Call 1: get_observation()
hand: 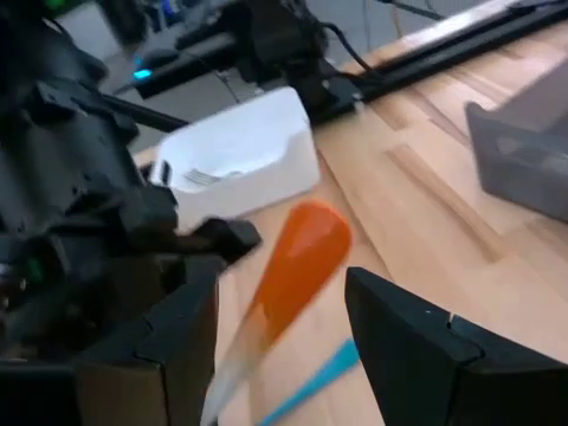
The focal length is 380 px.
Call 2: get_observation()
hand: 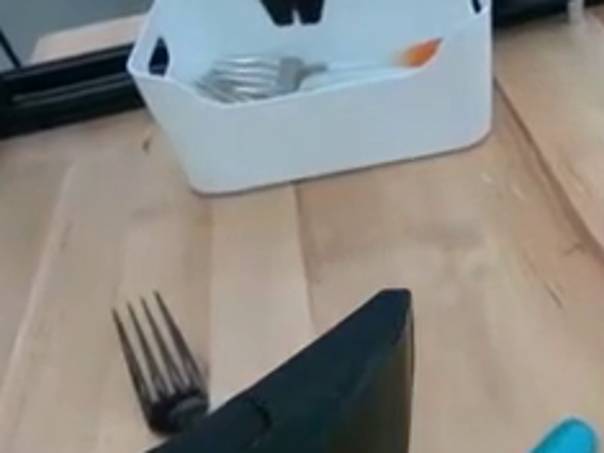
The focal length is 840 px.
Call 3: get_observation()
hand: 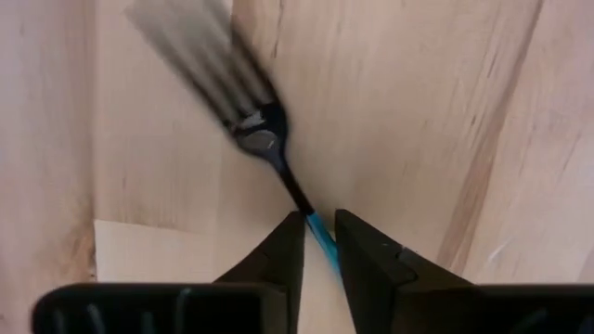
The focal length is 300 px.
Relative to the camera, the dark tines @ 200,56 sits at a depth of 0.09 m.
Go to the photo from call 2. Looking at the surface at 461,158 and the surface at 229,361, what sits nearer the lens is the surface at 229,361.
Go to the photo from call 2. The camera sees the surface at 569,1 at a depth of 0.56 m.
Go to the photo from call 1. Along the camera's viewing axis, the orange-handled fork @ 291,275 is 0.11 m out.
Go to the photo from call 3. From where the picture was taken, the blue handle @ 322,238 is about 0.10 m away.
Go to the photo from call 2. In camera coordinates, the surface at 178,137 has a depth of 0.46 m.
